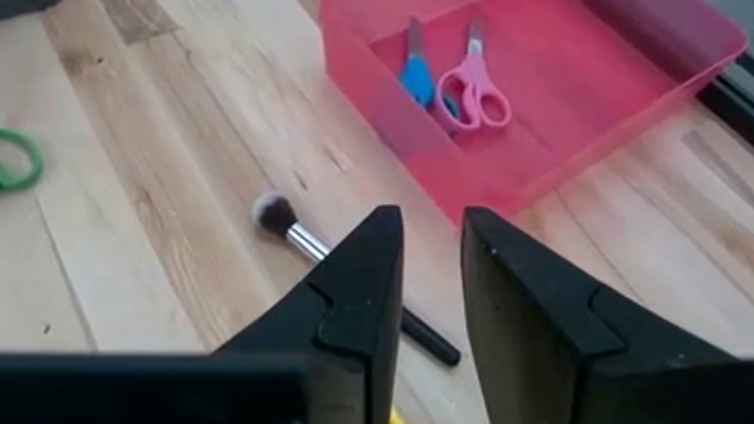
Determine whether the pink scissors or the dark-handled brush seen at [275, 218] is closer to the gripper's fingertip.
the dark-handled brush
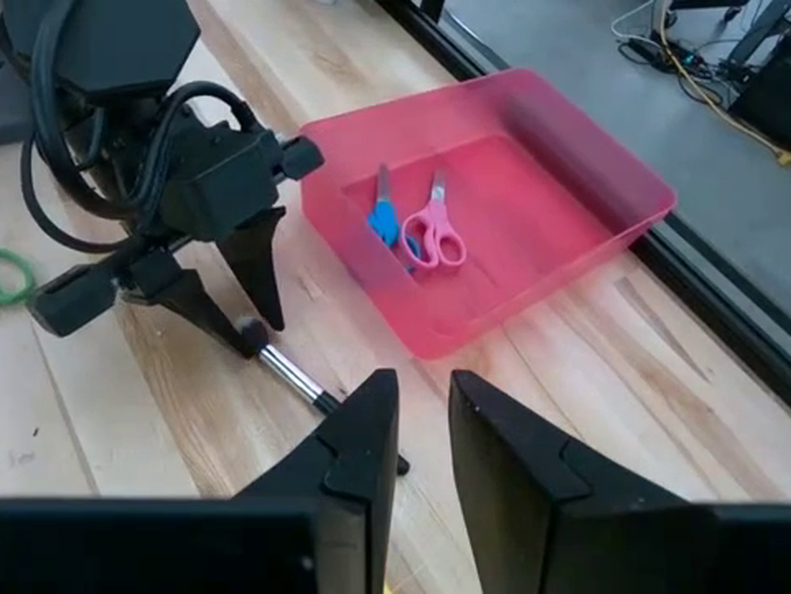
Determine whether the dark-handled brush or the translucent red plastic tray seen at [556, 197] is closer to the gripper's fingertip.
the dark-handled brush
